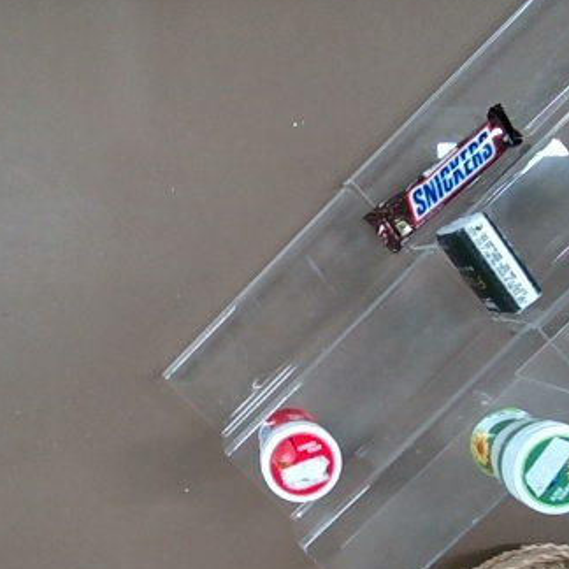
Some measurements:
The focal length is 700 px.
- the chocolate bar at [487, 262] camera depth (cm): 43
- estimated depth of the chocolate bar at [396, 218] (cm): 51
